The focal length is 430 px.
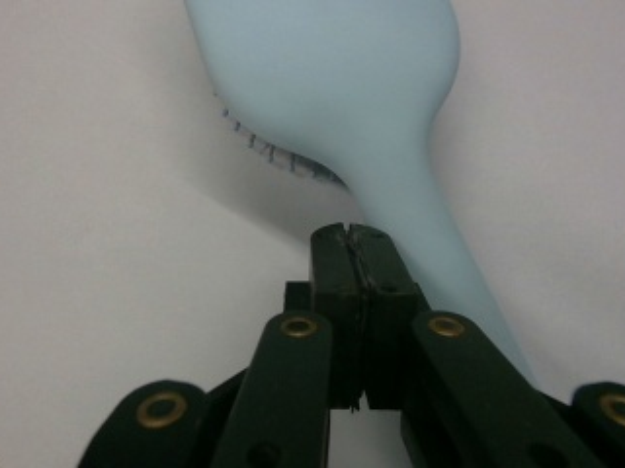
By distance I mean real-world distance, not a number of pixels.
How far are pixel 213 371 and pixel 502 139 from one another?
116mm

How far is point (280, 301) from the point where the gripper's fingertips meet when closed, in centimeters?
2.6

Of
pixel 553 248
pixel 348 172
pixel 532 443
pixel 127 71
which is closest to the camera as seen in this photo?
pixel 532 443

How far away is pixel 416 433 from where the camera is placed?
0.07 meters

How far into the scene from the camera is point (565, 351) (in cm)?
11.8

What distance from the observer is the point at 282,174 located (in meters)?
0.14

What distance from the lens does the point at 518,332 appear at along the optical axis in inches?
4.74

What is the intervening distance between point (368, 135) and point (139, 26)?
114mm

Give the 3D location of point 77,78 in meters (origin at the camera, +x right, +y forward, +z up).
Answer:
(-0.087, 0.155, 0.057)

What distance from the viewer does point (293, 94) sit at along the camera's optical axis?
10.5 centimetres

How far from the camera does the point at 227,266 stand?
0.13 metres

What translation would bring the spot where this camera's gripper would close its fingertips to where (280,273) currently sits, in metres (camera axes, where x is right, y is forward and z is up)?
(-0.018, 0.016, -0.006)

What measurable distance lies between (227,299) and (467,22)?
0.13m

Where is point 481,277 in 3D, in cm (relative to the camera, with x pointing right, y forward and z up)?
(3.7, 9.4, -1.0)

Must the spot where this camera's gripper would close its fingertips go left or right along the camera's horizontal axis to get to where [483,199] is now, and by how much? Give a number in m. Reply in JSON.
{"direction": "right", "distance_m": 0.045}

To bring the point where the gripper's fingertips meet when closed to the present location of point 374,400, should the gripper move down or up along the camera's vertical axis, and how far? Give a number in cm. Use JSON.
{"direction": "down", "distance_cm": 2.5}

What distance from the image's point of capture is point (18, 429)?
11.7 cm

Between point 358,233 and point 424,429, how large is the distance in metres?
0.04

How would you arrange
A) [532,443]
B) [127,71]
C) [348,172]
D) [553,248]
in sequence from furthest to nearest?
1. [127,71]
2. [553,248]
3. [348,172]
4. [532,443]

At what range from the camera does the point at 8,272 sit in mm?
132

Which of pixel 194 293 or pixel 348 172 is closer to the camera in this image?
pixel 348 172

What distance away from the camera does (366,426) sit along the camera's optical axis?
114 mm

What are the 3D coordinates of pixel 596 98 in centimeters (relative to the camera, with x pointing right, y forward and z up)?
(9.6, 14.3, 4.6)

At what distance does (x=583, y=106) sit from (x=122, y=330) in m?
0.17

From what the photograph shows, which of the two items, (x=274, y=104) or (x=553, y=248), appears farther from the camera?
(x=553, y=248)

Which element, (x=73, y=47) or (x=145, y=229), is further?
(x=73, y=47)

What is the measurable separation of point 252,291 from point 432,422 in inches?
2.86
